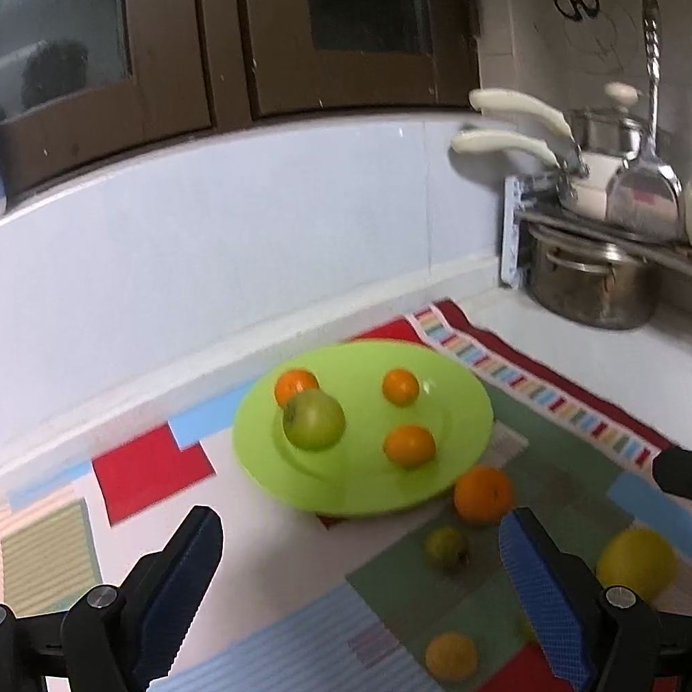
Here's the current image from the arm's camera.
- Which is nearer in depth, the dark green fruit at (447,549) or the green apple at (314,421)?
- The dark green fruit
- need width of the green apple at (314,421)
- Around 0.049 m
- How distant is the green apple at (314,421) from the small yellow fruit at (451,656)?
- Around 0.196 m
